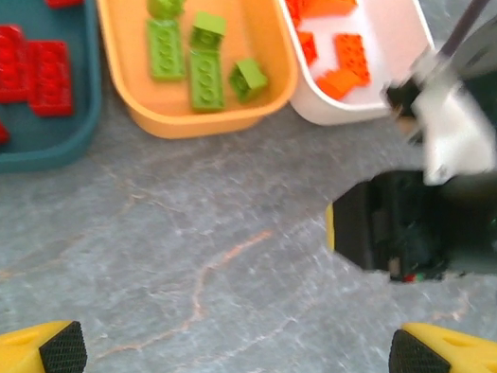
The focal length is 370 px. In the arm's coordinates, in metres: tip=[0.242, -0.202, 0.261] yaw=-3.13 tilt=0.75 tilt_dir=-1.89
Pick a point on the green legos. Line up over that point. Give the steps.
Green legos: pixel (204, 69)
Where the gripper would land: (160, 310)
Gap right in the image ≈ 0.035 m
Gap up in the image ≈ 0.236 m
Image right, in the arm's axes = (cos(yaw), sin(yaw)) = (cos(-3.13), sin(-3.13)) = (-1.000, -0.012)
Image up, in the arm's axes = (-sin(yaw), cos(yaw)) = (0.012, -1.000)
Move = gap right * image right + gap up * image up = 0.035 * (-1.000, -0.012) + 0.236 * (0.012, -1.000) = (-0.032, -0.236) m
New position = tip + move = (0.242, -0.202) + (-0.032, -0.236) = (0.210, -0.438) m
Distance to move = sqrt((-0.032)^2 + (-0.236)^2) = 0.238 m
Already lined up (within 0.02 m)? 0.238 >= 0.02, so no
